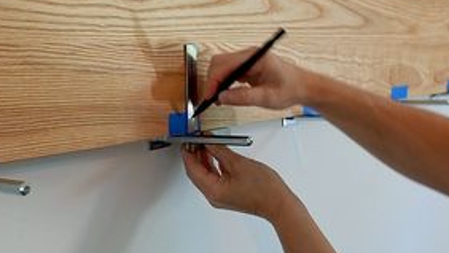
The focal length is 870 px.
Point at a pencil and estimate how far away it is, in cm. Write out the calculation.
Position in the image: (239, 72)
Endpoints: (191, 118), (285, 31)
Size in the image = sqrt((285 - 191)**2 + (118 - 31)**2) = 128 px
Actual size ~ 12.1 cm
Distance = focal length * actual size / size in the image = 870 * 12.1 / 128 = 82.2 cm
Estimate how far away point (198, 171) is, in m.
0.940
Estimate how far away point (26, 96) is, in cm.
76.5
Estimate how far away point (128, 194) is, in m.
0.924
